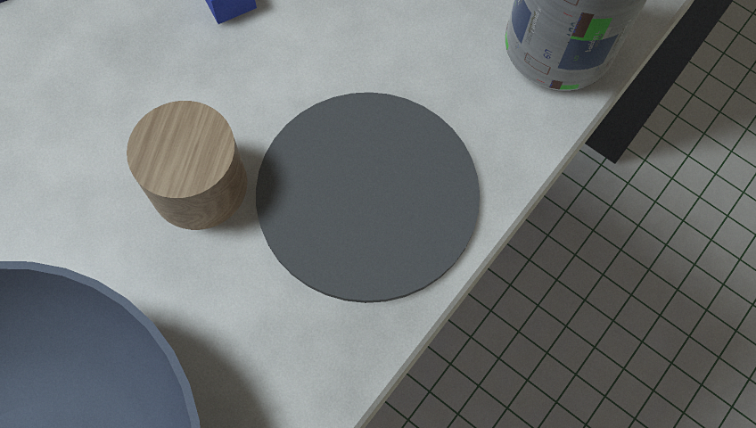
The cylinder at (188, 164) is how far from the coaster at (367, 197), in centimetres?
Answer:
8.0 centimeters
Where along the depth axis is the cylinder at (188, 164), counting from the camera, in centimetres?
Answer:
32.8 centimeters
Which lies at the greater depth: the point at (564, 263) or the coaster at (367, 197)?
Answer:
the point at (564, 263)
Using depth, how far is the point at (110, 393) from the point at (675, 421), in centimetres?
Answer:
103.0 centimeters
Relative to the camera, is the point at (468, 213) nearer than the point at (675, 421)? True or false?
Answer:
true
